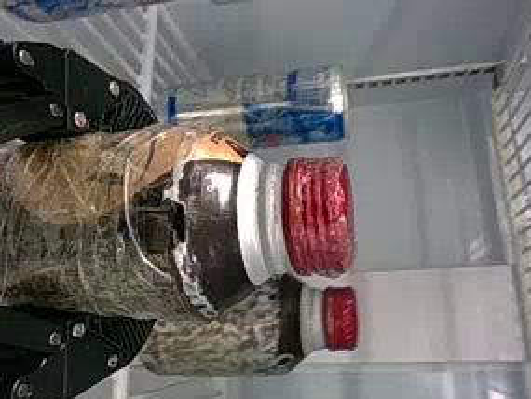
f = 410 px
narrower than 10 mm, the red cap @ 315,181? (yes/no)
No.
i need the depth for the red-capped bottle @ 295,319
225 mm.
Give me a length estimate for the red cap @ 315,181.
36 mm.
